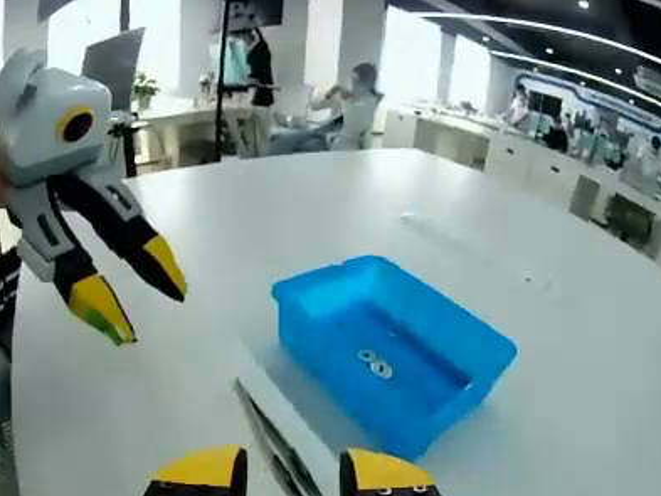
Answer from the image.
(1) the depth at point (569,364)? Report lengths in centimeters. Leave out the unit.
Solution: 29.8
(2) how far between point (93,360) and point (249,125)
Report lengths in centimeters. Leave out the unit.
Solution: 228.5
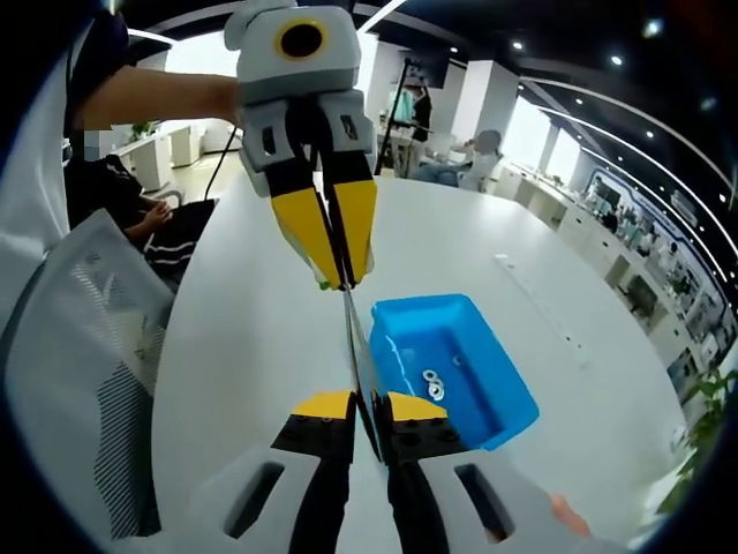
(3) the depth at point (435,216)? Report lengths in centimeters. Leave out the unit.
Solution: 57.5
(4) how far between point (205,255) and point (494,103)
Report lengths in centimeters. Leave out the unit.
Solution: 443.3
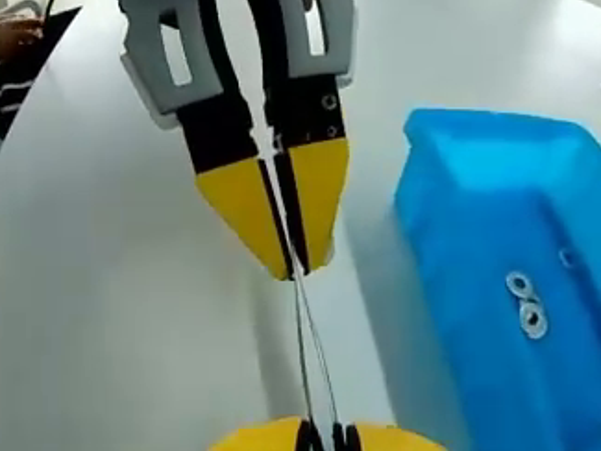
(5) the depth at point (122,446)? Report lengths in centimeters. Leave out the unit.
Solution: 11.8
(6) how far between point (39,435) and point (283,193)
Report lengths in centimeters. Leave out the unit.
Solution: 13.8
